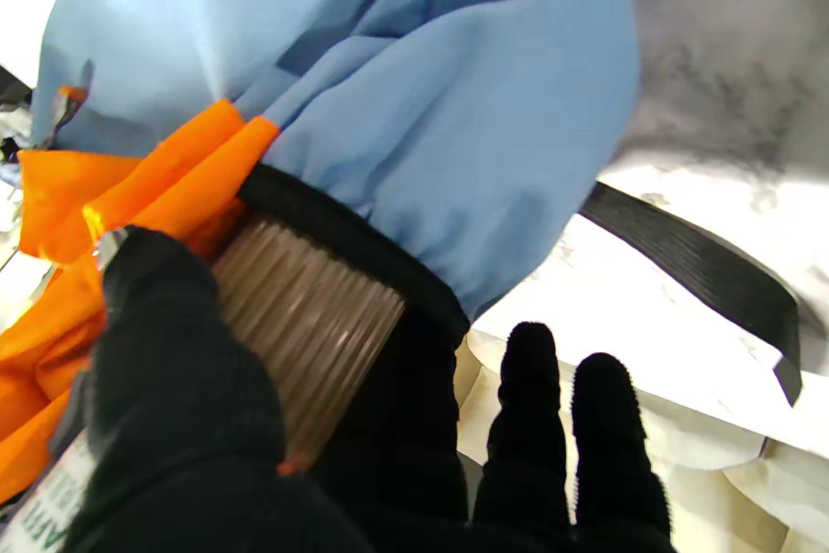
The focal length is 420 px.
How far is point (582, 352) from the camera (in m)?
0.406
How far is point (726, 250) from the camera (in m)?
0.188
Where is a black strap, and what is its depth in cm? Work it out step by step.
Location: (701, 264)
Edge pixels: (619, 190), (800, 355)
Size in the image = sqrt((800 - 619)**2 + (355 - 190)**2) = 245 px
True size ~ 11.8 cm
Distance from the camera = focal length * true size / size in the image = 420 * 11.8 / 245 = 20.2 cm
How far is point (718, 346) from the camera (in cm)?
26.5
